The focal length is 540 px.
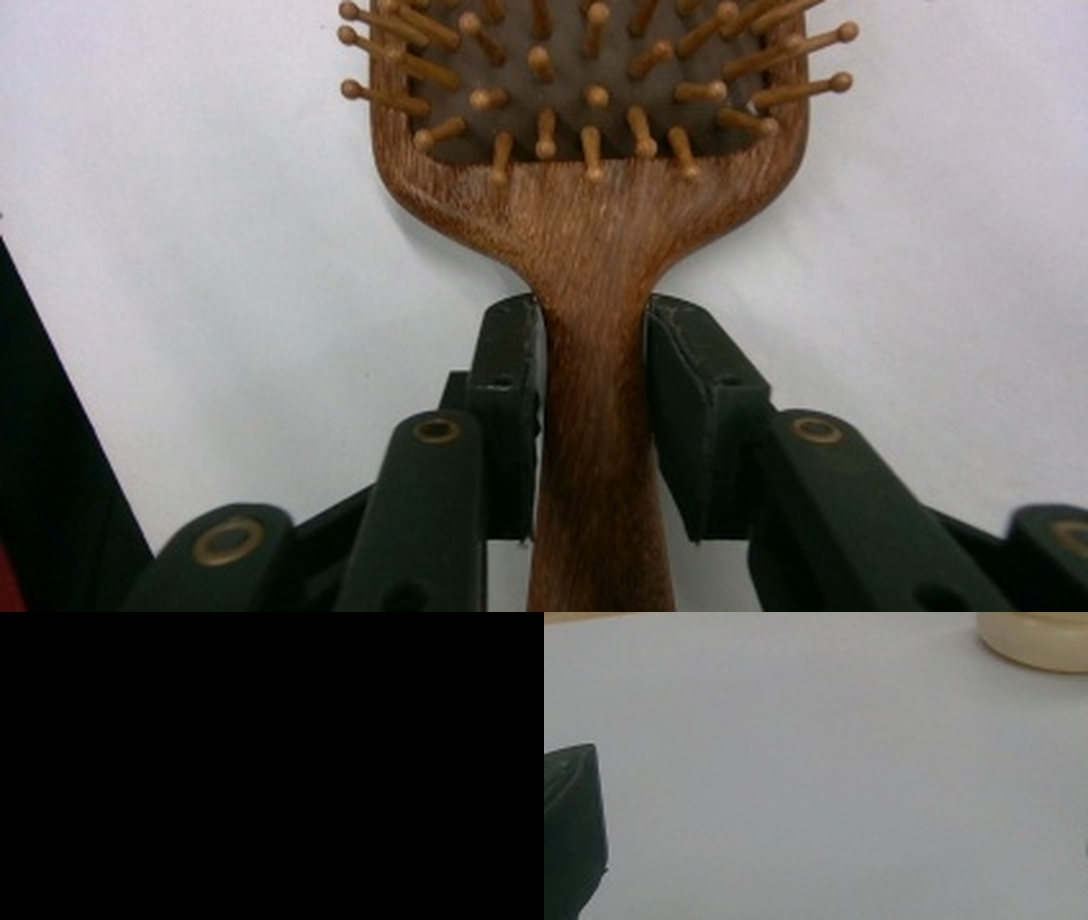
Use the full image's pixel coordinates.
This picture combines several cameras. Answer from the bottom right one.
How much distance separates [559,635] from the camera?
36.7 cm

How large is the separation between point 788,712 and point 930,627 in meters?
0.155

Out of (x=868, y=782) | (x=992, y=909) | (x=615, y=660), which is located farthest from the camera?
(x=615, y=660)

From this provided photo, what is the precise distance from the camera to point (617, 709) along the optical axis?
28.6 cm

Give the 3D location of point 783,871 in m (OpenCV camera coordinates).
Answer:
(-0.012, 0.038, 0.197)

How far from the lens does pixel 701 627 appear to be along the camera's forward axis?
1.251 feet

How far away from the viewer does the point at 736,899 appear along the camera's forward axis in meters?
0.187

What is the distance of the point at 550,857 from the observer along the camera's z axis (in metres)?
0.074

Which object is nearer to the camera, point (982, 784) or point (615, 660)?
point (982, 784)

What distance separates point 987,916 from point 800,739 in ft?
0.401

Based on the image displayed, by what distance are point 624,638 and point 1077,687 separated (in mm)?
290

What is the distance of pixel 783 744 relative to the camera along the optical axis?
263mm

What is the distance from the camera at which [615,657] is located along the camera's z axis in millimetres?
339

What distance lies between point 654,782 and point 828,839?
83 millimetres

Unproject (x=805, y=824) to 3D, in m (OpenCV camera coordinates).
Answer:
(-0.004, 0.023, 0.218)

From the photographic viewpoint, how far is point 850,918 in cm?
18.2

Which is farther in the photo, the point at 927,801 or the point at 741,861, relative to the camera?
the point at 927,801
